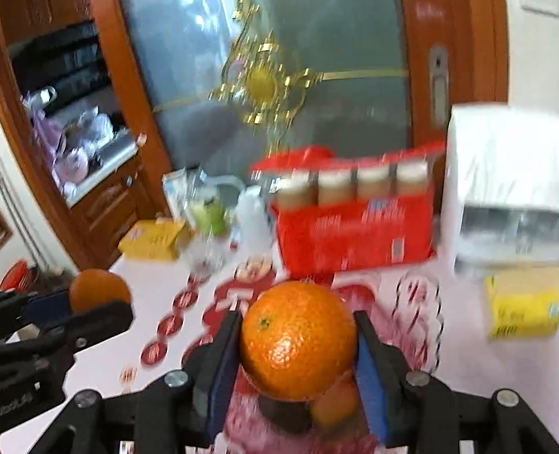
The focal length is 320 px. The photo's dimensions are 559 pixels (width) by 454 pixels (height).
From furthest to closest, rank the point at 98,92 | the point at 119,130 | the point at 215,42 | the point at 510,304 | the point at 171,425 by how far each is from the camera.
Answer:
the point at 98,92, the point at 119,130, the point at 215,42, the point at 510,304, the point at 171,425

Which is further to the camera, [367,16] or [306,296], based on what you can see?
[367,16]

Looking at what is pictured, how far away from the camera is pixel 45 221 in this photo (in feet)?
3.944

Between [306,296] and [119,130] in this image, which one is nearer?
[306,296]

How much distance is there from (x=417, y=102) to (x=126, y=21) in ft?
2.262

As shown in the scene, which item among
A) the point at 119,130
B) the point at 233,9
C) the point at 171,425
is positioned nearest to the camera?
the point at 171,425

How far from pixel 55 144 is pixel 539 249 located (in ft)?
5.611

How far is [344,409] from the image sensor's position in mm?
317

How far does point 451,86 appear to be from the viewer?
0.470 m

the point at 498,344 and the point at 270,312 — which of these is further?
the point at 498,344

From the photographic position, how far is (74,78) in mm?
1642

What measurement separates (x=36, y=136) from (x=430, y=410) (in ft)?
5.038

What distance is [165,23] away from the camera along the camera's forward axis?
565 mm

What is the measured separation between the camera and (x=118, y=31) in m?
0.573

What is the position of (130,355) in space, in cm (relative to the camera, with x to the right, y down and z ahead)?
(-28.7, 24.2, 51.1)

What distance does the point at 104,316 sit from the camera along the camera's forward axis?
137 millimetres

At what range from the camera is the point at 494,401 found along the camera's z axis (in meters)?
0.060

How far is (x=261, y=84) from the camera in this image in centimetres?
60.1

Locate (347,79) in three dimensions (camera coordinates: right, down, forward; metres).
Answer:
(0.128, -0.288, 0.548)

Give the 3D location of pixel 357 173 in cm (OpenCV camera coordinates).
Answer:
(12.8, -8.8, 49.9)

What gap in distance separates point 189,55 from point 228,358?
2.264 feet

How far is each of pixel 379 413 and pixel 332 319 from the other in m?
0.035

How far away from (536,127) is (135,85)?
32.41 inches
